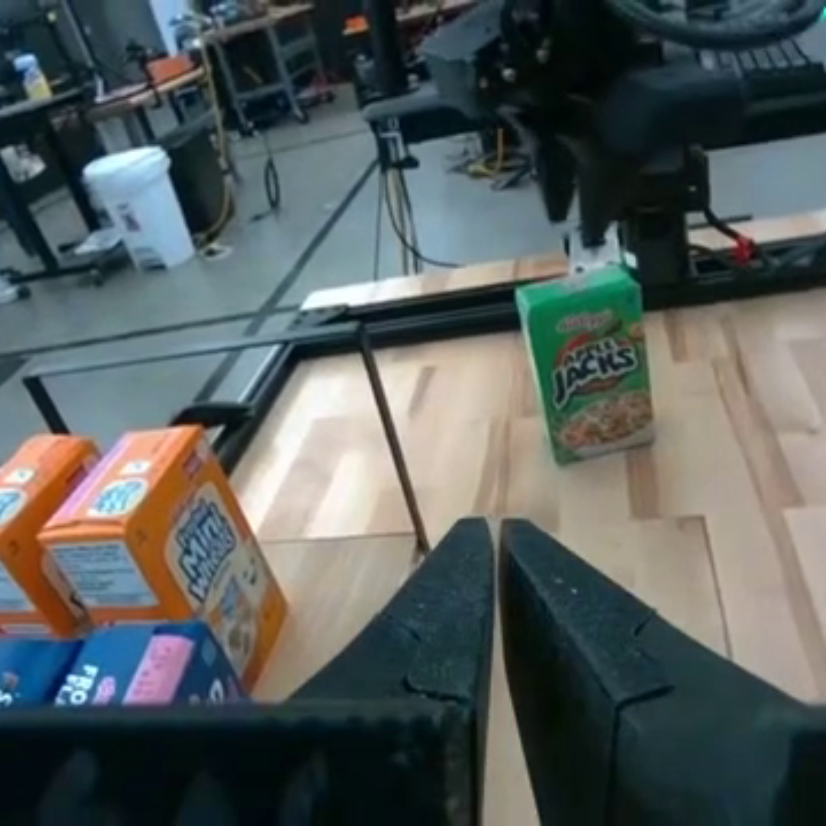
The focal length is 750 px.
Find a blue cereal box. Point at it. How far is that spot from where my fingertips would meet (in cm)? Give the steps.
Where the fingertips would meet: pixel (495, 549), depth ≈ 11.0 cm
Blue cereal box: pixel (152, 664), depth ≈ 21.3 cm
Ahead = object depth - fingertip depth = 21.3 - 11.0 = 10.3 cm
Right of the fingertips ≈ -8.9 cm
Down from the fingertips ≈ 5.1 cm
Distance = √(ahead² + right² + down²) = √(10.3² + (-8.9)² + 5.1²) = 14.5 cm
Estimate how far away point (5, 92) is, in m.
3.840
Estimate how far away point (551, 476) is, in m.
0.516
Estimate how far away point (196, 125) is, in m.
4.514
